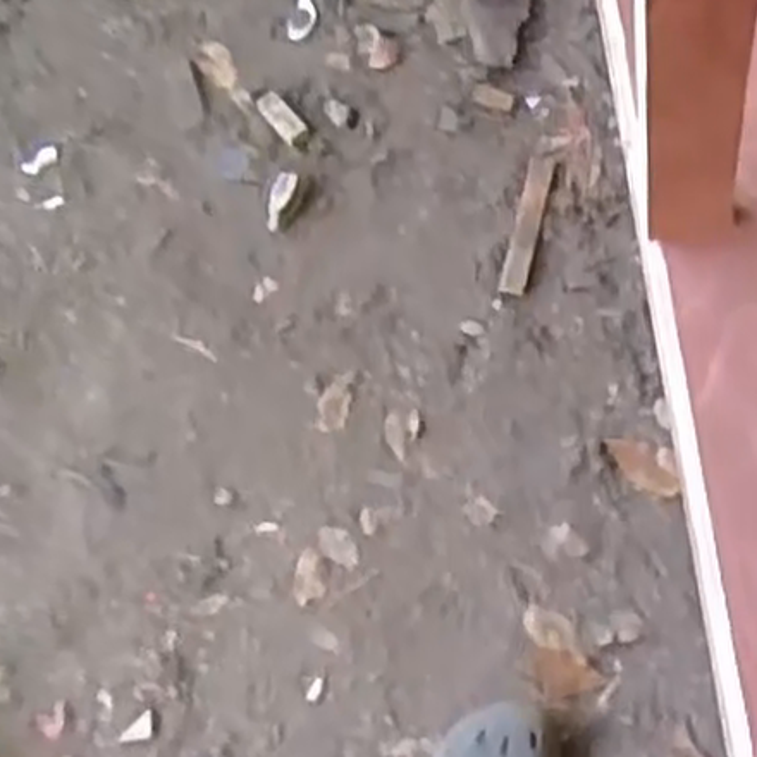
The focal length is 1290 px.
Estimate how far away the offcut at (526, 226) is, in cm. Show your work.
Edges: (544, 156), (510, 295)
Physical size: about 16.8 cm
Apparent size = sqrt((544 - 510)^2 + (295 - 156)^2) = 143 px
Depth = focal length * physical size / apparent size = 1290 * 16.8 / 143 = 151.6 cm
